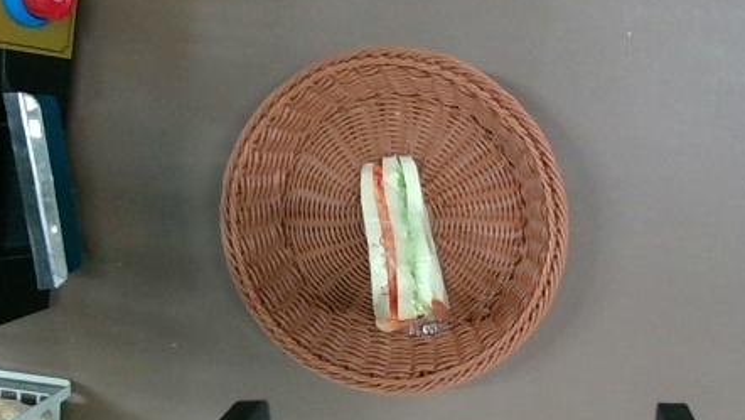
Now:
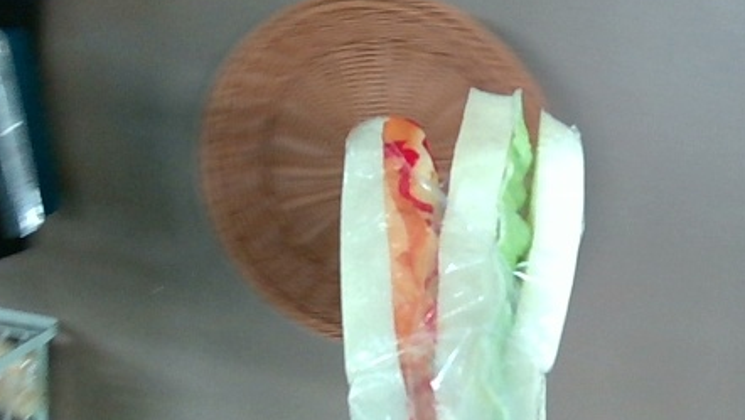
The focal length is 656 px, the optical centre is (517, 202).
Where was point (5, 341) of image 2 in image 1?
[19, 403]
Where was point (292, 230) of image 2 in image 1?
[308, 280]
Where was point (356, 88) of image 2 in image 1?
[372, 141]
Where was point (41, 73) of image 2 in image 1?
[67, 136]
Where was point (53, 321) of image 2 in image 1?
[67, 382]
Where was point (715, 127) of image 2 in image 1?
[715, 168]
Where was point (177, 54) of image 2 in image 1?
[200, 115]
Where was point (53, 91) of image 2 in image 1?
[78, 154]
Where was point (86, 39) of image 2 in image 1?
[113, 103]
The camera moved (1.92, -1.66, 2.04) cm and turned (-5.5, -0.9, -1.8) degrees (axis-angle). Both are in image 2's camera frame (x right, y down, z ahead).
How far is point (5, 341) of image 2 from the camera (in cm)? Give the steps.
In image 1: (19, 403)
Lens distortion: small
Corrected for the turn = (19, 403) rotated by (5.5, 0.9, 1.8) degrees = (41, 319)
Shift in x = 41 - 5 = 36 px
Pixels from centre = 41 - 517 = -476 px
Depth = (focal length * move right - pixels from centre * move ahead) / shift = (656 * 1.92 - (-476) * 2.04) / 36 = (1259.52 - (-971.04)) / 36 = 2230.56 / 36 = 62.0 cm
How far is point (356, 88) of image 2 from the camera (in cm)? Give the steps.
In image 1: (372, 141)
Lens distortion: small
Corrected for the turn = (372, 141) rotated by (5.5, 0.9, 1.8) degrees = (384, 73)
Shift in x = 384 - 356 = 28 px
Pixels from centre = 384 - 517 = -133 px
Depth = (focal length * move right - pixels from centre * move ahead) / shift = (656 * 1.92 - (-133) * 2.04) / 28 = (1259.52 - (-271.32)) / 28 = 1530.84 / 28 = 54.7 cm
